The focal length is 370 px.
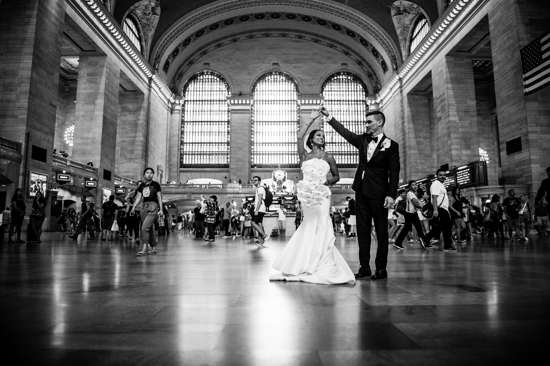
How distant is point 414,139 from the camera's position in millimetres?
25734

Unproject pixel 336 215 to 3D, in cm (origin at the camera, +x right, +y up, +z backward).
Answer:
(331, -176, -1984)

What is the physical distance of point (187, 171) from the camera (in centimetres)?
3428

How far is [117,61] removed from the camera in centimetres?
2211

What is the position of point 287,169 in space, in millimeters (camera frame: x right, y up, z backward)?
(1178, 1231, -34562)

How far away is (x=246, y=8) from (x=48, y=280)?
30.2 m

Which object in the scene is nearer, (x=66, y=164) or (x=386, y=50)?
(x=66, y=164)

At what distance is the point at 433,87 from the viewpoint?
21.7 m

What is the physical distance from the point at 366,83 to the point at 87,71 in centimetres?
2415

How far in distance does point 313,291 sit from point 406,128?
2558cm

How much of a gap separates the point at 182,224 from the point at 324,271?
968 inches

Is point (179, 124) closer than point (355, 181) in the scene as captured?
No

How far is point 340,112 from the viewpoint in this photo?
116 ft

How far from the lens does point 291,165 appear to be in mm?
35062

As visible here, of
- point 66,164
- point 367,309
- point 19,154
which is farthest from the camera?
point 66,164

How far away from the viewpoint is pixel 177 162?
3391cm

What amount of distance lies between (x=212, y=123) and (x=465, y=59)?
72.5 ft

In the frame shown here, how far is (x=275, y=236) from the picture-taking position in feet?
48.2

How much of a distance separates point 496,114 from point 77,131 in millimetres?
29237

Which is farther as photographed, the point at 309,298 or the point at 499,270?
the point at 499,270

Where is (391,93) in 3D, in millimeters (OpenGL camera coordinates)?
(9167, 7083, -28938)

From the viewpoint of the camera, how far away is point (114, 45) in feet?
69.8

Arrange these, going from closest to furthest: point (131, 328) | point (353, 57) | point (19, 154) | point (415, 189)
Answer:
point (131, 328) → point (415, 189) → point (19, 154) → point (353, 57)
